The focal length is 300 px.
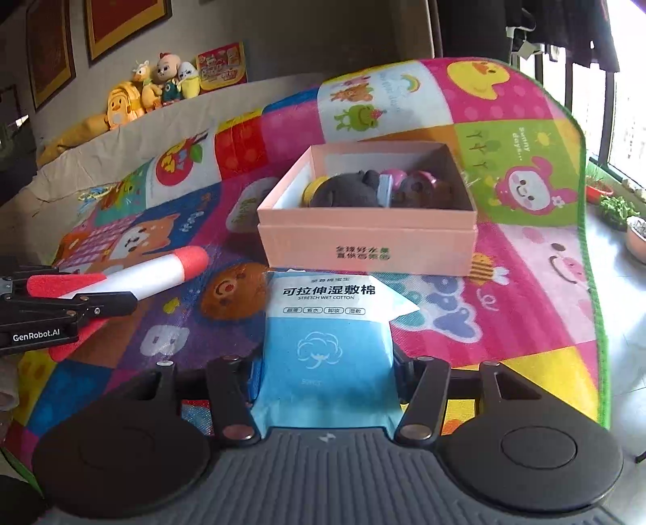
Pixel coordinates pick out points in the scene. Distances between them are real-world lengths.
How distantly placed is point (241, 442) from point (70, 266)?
22.76 inches

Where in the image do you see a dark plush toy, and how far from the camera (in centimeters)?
[347,187], 28.1 centimeters

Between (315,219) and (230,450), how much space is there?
0.744 ft

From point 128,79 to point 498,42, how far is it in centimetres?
174.3

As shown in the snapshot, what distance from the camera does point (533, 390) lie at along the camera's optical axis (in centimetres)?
6.5

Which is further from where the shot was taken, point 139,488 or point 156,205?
point 156,205

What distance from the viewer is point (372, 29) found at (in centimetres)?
90.0

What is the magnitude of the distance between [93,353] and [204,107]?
1.13m

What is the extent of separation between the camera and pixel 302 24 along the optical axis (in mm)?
934

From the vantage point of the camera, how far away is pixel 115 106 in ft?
3.74

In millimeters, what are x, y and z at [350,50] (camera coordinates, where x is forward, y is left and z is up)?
(973, -94, 904)

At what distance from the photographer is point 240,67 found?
41.95 inches

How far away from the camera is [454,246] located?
0.810 ft

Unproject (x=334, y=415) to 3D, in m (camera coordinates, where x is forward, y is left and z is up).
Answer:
(0.089, -0.002, -0.045)

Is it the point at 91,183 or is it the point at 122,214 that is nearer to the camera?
the point at 122,214

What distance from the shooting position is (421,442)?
5.5 cm

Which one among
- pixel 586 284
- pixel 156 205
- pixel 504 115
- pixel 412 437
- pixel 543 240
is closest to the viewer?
pixel 412 437

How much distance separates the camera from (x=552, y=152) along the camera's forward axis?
0.34 metres
